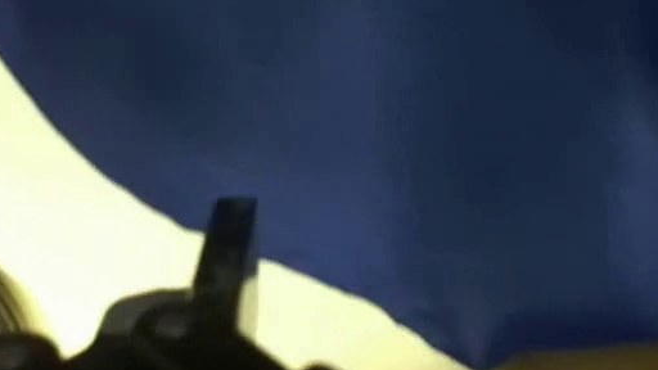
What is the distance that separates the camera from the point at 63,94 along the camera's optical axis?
0.764ft

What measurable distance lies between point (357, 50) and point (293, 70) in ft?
0.055

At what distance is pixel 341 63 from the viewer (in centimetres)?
21.6

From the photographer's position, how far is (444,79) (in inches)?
8.46

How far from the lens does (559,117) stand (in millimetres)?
216

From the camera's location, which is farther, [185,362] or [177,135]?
[177,135]

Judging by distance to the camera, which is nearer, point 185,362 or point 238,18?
point 185,362

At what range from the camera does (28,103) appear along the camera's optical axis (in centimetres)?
24.5

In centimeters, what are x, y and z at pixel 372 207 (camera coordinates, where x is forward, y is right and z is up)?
(23.4, 1.1, -0.5)

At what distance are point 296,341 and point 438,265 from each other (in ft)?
0.237

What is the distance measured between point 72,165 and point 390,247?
0.293 feet

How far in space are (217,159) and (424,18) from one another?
0.064 m

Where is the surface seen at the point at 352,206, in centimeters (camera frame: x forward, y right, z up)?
(23.4, 0.6, -0.5)

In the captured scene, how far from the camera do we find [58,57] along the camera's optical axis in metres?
0.228

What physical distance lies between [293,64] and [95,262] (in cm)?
9.5

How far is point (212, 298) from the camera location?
4.96 inches

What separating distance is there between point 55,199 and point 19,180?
11 millimetres

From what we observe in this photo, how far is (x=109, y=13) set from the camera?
0.220 m

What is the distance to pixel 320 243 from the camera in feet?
0.796

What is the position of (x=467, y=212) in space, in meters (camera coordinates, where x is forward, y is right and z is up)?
(0.231, 0.034, -0.007)
